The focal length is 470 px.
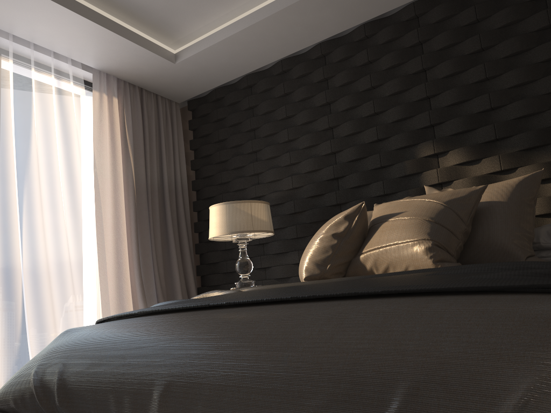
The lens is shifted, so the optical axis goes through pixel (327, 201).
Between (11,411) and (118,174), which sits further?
(118,174)

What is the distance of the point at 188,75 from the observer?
161 inches

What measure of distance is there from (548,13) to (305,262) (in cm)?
205

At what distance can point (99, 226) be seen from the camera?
11.9 ft

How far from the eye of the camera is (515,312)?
0.86 m

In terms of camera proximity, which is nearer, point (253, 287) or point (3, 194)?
point (253, 287)

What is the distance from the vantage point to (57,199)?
3351 millimetres

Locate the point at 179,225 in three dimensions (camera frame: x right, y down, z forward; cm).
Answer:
(-136, 21, 436)

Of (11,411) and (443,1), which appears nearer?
(11,411)

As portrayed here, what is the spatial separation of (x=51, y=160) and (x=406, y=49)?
263cm

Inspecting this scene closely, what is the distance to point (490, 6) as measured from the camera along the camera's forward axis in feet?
9.84

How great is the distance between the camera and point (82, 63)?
370 centimetres

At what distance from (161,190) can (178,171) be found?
0.26 metres

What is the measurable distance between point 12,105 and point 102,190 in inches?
33.2

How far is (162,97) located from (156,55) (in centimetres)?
85

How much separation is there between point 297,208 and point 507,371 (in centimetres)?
304

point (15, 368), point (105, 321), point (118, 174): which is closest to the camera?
point (105, 321)

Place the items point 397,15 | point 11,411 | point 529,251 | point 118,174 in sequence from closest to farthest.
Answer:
1. point 11,411
2. point 529,251
3. point 397,15
4. point 118,174

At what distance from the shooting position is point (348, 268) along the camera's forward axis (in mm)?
2222

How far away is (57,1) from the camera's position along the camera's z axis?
9.67 ft

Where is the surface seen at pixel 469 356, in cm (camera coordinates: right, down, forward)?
(24, 26, 80)

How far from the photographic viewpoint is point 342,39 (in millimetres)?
3656

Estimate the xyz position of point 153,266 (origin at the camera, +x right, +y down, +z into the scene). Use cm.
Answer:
(-145, 54, 393)
